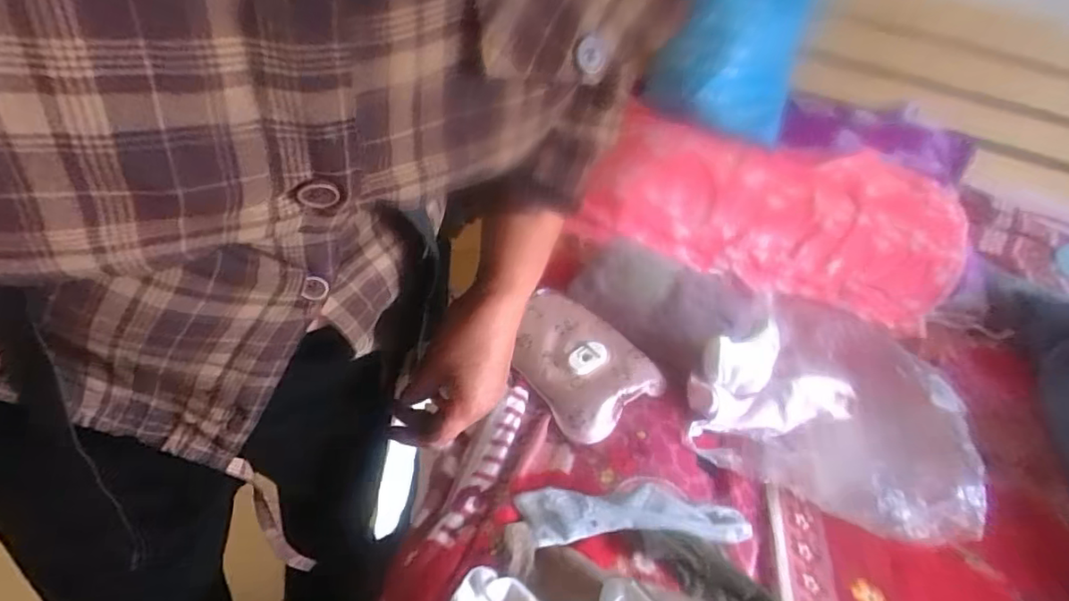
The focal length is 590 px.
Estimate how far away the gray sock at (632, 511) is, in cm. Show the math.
Opposite edges: (520, 516), (739, 511)
Actual span: about 22.5 cm
Span in pixels = sqrt((739 - 520)^2 + (516 - 511)^2) = 219 px
Distance from the camera = focal length * actual span / span in pixels = 590 * 22.5 / 219 = 60.6 cm
